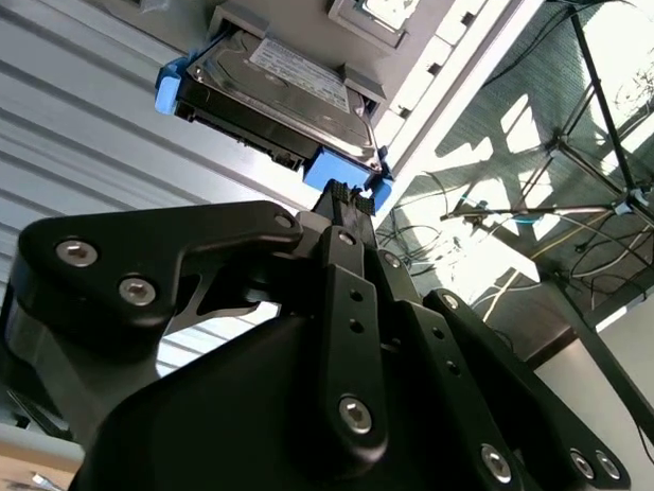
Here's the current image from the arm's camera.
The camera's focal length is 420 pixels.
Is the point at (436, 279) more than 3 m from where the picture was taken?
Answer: no
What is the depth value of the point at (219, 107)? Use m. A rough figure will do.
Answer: The depth is 0.2 m.
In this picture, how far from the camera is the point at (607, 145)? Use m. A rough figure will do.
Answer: 1.2 m from the camera.
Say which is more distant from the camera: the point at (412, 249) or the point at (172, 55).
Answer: It would be the point at (412, 249).
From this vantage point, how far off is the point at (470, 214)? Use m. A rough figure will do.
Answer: Approximately 1.3 m.
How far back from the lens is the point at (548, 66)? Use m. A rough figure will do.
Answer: Roughly 1.1 m.
